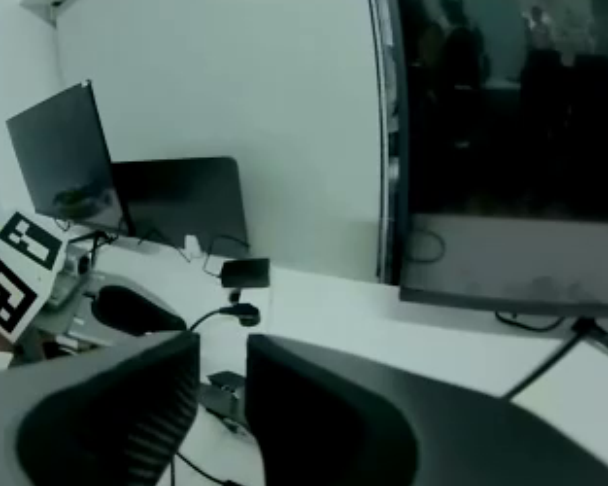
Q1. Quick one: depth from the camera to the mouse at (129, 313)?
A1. about 269 mm

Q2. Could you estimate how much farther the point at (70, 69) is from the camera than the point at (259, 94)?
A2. about 140 mm

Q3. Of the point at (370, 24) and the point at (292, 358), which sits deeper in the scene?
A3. the point at (370, 24)

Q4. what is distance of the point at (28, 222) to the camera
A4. about 179 mm

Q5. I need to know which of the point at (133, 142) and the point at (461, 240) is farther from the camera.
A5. the point at (133, 142)

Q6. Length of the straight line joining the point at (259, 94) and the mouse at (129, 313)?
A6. about 626 mm

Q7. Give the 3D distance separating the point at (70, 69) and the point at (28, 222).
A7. about 1202 mm

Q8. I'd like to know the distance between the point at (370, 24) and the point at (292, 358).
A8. about 702 mm

